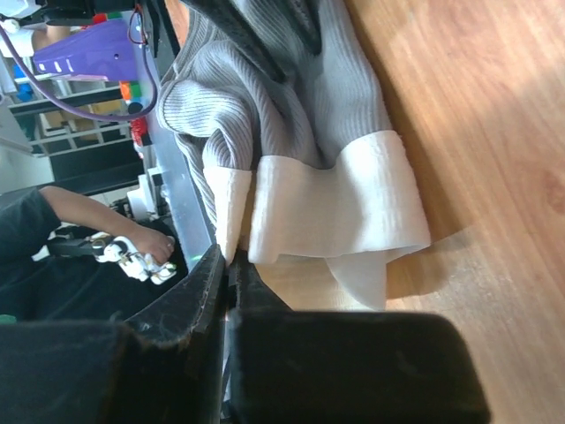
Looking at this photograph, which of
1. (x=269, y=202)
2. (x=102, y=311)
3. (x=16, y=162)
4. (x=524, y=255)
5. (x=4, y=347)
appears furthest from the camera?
(x=16, y=162)

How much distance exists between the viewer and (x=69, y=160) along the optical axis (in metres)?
4.130

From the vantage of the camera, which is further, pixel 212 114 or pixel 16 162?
pixel 16 162

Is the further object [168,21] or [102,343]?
[168,21]

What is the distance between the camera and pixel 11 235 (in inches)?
33.82

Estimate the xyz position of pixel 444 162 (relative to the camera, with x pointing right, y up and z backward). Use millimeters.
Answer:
(45, 14, -110)

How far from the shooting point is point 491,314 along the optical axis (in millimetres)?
110

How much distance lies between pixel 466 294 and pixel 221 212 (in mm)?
79

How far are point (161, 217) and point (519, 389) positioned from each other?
107.9cm

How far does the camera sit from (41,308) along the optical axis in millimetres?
849

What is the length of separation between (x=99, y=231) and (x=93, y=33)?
0.483 meters

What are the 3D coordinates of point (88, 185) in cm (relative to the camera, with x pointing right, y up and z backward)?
(-211.8, 29.4, -393.6)

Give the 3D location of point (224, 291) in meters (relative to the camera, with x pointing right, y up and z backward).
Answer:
(-0.016, -0.022, -0.102)

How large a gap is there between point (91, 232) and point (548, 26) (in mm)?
1059

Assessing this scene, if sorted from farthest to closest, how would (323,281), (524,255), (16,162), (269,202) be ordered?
(16,162) → (323,281) → (269,202) → (524,255)

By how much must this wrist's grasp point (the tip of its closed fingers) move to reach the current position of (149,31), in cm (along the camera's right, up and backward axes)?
(-15.3, 25.4, -32.9)

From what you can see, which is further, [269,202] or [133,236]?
[133,236]

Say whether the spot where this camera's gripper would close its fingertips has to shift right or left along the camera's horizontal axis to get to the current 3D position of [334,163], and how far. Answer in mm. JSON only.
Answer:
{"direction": "right", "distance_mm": 38}

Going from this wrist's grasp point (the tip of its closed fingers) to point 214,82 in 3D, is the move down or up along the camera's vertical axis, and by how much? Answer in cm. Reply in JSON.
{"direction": "up", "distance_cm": 6.9}

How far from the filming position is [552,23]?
7.8cm

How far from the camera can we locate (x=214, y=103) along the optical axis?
141 millimetres

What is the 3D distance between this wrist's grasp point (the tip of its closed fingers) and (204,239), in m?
0.401

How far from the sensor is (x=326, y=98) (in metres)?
0.135

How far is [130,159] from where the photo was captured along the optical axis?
3935 millimetres

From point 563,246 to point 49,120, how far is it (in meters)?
5.605

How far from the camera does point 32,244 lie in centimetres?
88.6

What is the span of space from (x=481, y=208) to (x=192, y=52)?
0.123 metres
